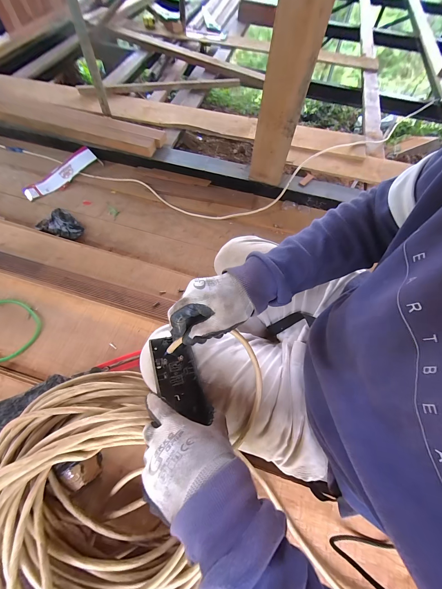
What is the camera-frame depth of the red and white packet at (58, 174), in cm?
110.6
